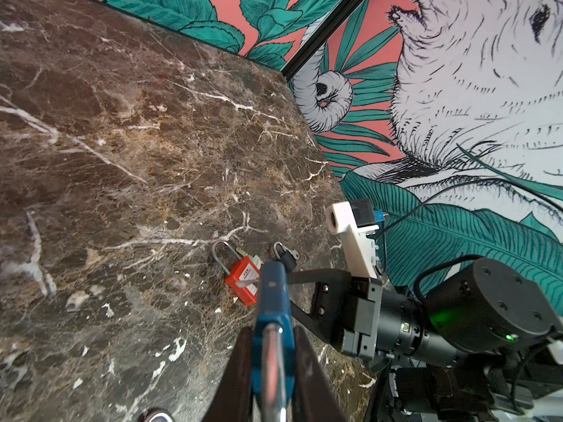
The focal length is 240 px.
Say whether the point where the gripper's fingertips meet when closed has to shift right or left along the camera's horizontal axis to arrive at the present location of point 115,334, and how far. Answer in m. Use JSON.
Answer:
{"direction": "left", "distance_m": 0.143}

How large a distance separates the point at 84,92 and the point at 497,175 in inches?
30.76

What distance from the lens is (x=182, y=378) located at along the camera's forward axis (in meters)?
0.232

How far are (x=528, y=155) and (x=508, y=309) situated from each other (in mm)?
518

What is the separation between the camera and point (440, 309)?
21.8cm

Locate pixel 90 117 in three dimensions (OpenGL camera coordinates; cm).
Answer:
(-22.2, 10.2, -26.3)

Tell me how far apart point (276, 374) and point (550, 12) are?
75.9cm

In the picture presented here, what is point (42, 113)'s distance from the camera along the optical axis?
230 millimetres

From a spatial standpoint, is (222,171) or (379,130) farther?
(379,130)

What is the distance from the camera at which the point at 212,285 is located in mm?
291

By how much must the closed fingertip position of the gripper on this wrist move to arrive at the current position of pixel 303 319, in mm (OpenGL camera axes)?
(25, -50, -139)

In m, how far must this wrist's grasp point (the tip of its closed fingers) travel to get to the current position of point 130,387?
0.190

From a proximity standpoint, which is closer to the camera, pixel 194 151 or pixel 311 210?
pixel 194 151

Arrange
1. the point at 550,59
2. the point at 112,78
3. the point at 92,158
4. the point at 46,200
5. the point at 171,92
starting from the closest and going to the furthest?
the point at 46,200
the point at 92,158
the point at 112,78
the point at 171,92
the point at 550,59

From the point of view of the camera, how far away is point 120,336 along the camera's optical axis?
0.689 feet

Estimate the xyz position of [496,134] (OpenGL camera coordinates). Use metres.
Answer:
(0.476, 0.160, -0.542)

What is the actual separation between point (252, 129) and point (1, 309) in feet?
1.358

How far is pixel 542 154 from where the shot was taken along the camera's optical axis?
0.510 m

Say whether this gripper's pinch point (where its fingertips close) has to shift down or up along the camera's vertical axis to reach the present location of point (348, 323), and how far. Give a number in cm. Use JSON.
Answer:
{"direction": "down", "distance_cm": 4.8}

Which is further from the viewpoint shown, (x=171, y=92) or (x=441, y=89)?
(x=441, y=89)

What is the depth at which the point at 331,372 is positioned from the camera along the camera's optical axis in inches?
14.81

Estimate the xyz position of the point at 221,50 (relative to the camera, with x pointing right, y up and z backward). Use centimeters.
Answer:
(-13.8, 34.2, -52.2)

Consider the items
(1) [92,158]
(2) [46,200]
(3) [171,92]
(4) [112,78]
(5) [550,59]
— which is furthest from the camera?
(5) [550,59]

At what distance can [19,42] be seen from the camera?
23.8 cm

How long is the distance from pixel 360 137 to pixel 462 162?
9.96 inches

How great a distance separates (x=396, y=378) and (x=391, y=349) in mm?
284

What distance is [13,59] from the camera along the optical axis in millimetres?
228
